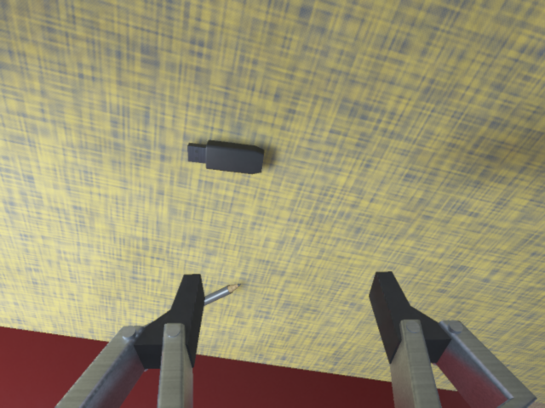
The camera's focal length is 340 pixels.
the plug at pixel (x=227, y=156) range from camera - 22 cm.
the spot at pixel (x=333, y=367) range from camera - 41 cm.
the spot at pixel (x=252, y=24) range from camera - 18 cm.
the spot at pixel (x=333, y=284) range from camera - 31 cm.
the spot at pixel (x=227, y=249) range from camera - 28 cm.
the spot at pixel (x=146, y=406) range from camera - 55 cm.
